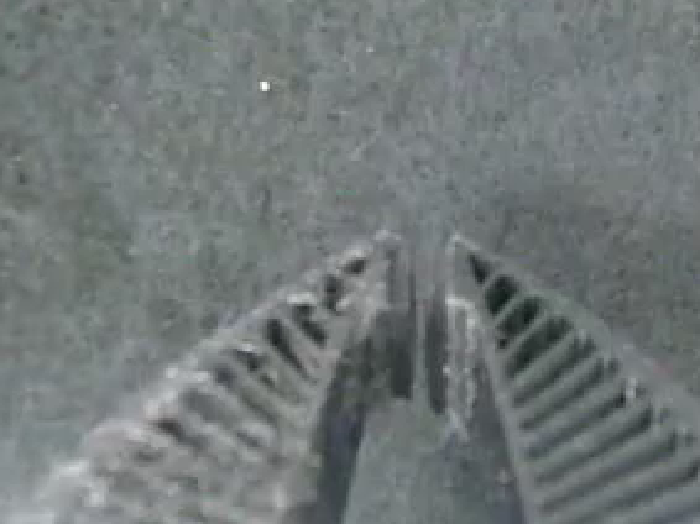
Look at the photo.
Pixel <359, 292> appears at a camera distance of 0.117 m.
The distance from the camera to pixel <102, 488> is 0.091 m.
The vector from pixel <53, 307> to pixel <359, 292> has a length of 0.044 m.
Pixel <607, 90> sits 0.133 m from the camera.
